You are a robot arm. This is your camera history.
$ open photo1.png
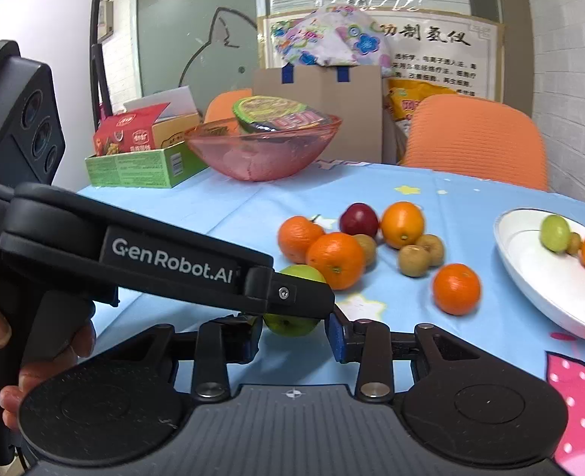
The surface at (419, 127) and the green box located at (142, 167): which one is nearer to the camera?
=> green box located at (142, 167)
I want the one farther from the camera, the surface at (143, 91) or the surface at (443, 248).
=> surface at (143, 91)
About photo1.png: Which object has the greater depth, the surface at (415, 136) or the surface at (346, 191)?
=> surface at (415, 136)
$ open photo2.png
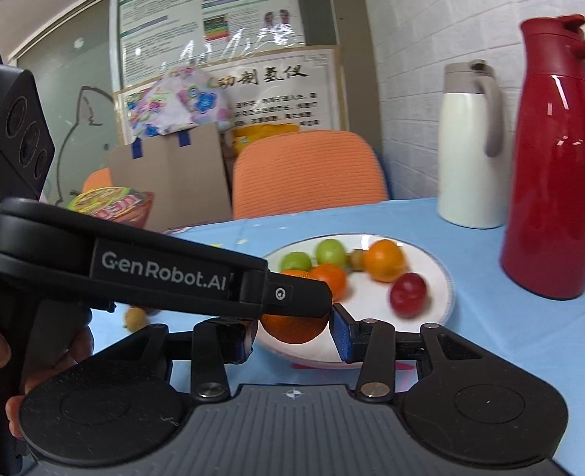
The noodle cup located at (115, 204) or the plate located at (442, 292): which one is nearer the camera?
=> plate
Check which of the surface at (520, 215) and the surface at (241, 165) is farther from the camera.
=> surface at (241, 165)
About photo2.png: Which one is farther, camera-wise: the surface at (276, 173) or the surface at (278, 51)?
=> surface at (278, 51)
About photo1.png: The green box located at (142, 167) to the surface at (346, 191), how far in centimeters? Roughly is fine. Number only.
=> 35
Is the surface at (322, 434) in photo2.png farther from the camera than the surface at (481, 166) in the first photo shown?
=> no
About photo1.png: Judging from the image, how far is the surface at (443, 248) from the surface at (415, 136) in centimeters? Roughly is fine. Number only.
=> 41
